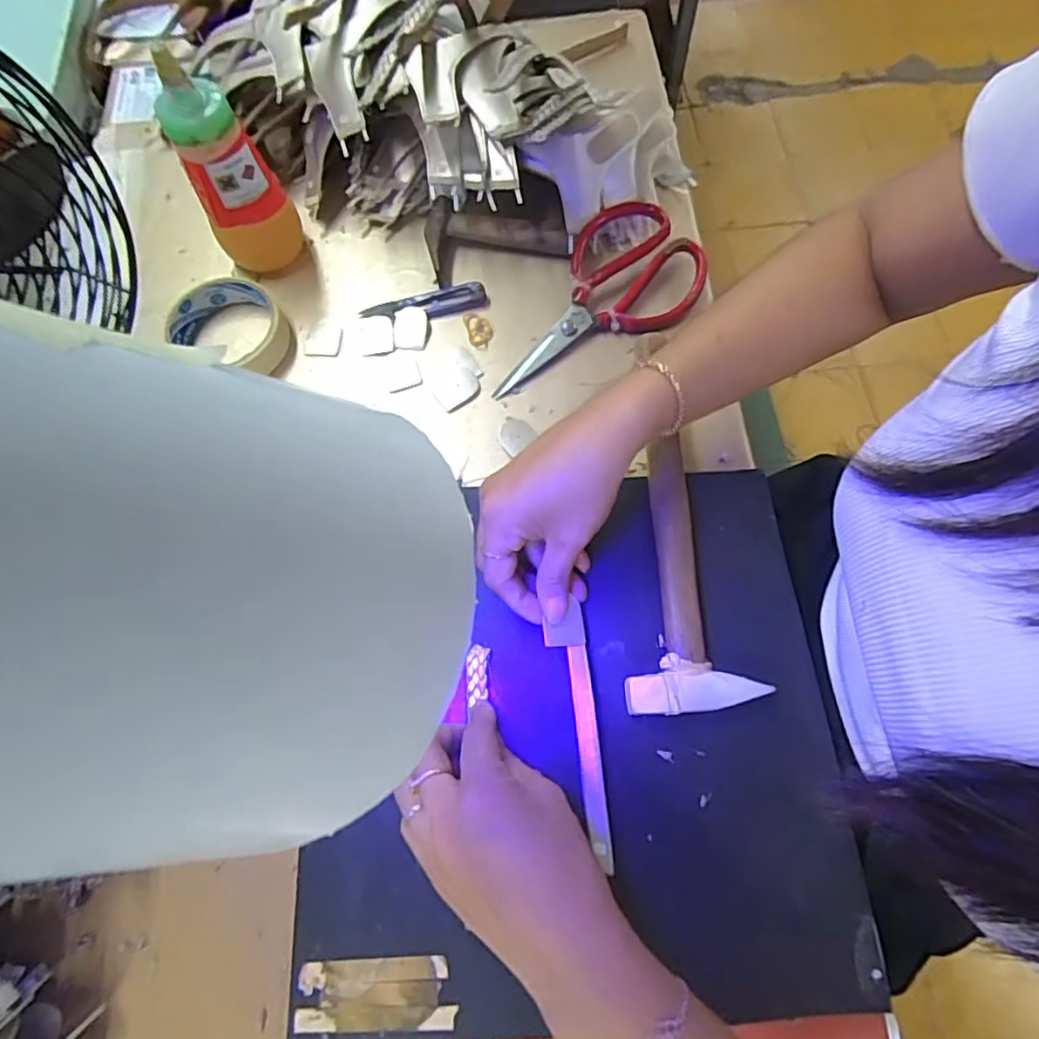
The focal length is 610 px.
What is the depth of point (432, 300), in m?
0.482
